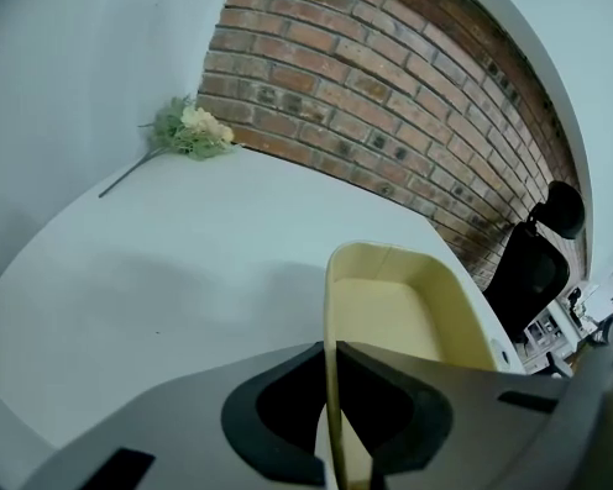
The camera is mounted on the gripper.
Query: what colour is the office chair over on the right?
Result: The chair is black.
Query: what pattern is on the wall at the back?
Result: exposed brickwork
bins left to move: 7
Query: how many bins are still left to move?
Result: 7 bins
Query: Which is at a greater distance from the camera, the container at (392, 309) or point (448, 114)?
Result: Point (448, 114).
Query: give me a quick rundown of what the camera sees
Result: A gripper is holding the rim of a pale yellow open bin over a white surface. A sprig of flowers with green leaves lies near the far left edge. Behind that there's a curved-looking wall, and a chair stands off to the right.
